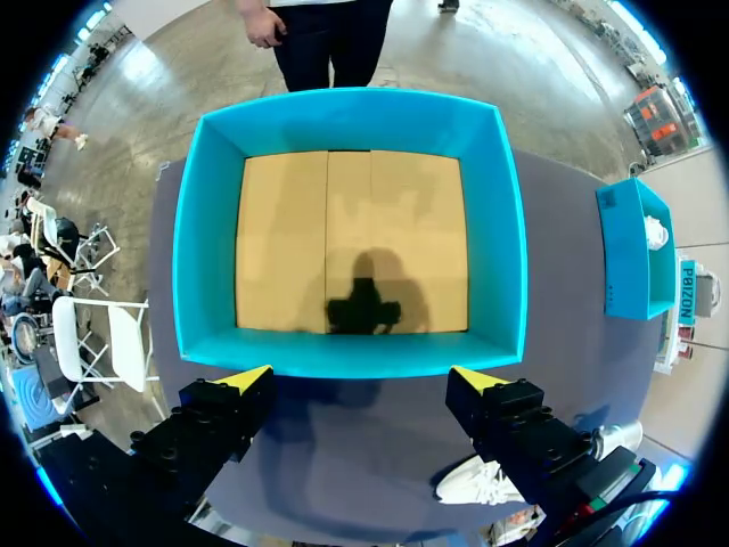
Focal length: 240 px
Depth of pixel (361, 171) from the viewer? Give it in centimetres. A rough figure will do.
I'd say 34 centimetres.
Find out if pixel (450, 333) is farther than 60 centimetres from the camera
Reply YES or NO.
NO.
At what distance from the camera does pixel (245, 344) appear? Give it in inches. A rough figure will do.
10 inches.
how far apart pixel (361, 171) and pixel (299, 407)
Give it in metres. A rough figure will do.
Just about 0.38 metres.
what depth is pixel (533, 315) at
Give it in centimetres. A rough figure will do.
34 centimetres.
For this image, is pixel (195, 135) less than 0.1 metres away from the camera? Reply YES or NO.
NO.
